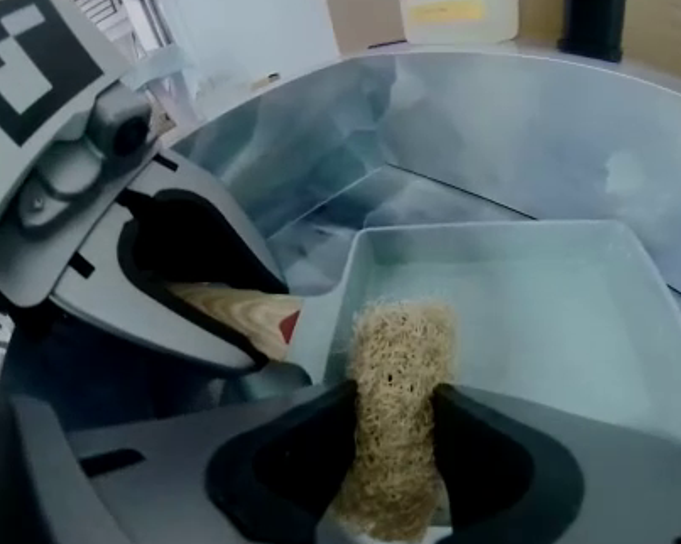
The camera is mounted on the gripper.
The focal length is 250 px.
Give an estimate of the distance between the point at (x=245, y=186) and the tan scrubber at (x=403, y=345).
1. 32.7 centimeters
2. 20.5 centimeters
2

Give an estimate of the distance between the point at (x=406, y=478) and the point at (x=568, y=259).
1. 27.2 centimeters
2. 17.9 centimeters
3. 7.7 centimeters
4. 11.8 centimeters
2

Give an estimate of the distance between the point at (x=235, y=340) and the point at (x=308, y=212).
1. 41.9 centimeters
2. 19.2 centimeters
2

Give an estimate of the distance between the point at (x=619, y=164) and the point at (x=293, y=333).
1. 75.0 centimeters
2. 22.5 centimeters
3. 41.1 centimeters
2

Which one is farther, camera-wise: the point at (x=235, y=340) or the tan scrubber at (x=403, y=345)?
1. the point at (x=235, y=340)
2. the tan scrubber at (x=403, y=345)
1

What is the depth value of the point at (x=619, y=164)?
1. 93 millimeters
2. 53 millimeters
1

